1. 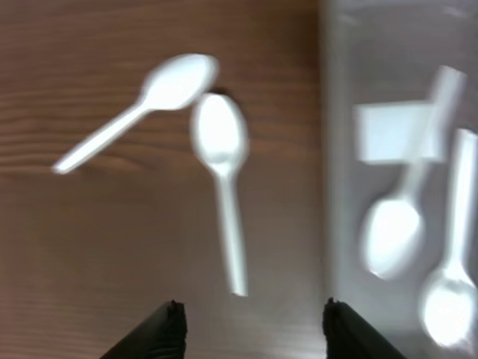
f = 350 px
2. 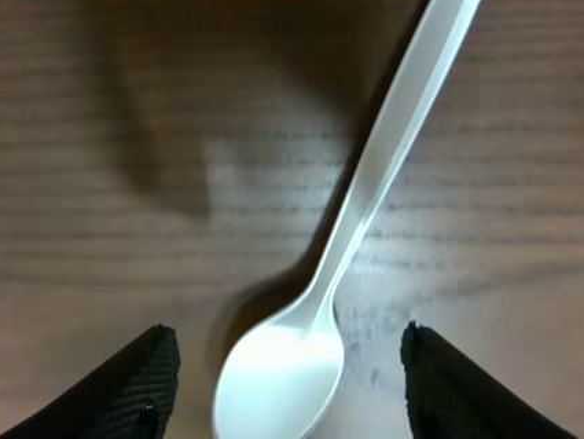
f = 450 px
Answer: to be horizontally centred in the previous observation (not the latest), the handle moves right.
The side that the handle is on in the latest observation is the right.
